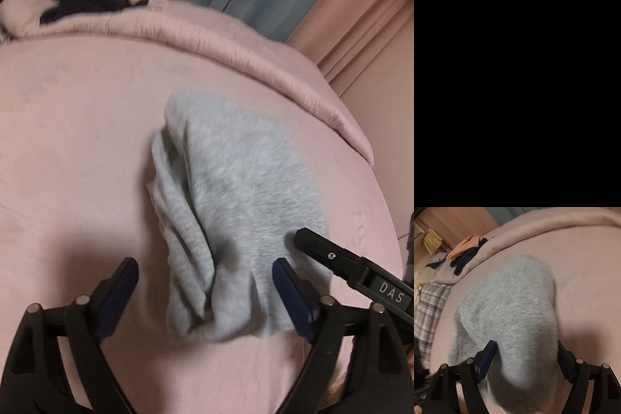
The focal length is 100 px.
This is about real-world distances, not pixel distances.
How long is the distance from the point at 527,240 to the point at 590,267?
1.083ft

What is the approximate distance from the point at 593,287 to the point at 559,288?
2.48 inches

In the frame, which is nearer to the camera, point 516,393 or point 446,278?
point 516,393

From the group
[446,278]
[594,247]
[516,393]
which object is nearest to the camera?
[516,393]

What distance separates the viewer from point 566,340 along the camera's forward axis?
117mm

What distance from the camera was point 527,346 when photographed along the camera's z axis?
0.089 m

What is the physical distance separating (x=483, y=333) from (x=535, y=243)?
0.368 meters

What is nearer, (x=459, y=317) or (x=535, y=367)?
(x=535, y=367)

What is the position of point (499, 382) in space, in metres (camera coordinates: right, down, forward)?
(-0.022, 0.077, 0.085)

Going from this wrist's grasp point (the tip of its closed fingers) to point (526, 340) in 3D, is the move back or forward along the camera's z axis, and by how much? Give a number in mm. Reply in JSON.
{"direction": "back", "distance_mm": 34}

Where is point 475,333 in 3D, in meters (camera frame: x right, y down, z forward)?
(-0.069, 0.035, 0.146)

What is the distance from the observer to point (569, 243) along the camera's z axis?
8.50 inches

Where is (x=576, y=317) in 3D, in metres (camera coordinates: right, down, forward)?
(0.084, 0.009, 0.122)

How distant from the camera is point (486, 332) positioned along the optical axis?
13.3 centimetres

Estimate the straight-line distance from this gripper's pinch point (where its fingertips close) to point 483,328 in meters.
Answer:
0.068

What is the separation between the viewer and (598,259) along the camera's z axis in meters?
0.142

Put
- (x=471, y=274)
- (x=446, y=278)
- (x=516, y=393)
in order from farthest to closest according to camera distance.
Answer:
1. (x=446, y=278)
2. (x=471, y=274)
3. (x=516, y=393)

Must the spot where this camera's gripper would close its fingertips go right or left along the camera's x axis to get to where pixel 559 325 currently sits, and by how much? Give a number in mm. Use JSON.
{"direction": "right", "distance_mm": 48}

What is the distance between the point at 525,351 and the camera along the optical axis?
8.7 cm

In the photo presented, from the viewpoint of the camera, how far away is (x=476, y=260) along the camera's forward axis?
0.529 metres

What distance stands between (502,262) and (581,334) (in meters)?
0.375

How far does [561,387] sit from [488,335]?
122mm

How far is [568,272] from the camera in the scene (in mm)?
167

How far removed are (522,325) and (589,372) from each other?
0.080 meters

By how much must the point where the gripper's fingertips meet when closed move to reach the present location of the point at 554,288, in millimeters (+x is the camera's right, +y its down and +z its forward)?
(54, -85, 41)

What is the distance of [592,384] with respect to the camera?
6.7cm

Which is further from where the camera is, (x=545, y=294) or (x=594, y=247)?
(x=594, y=247)
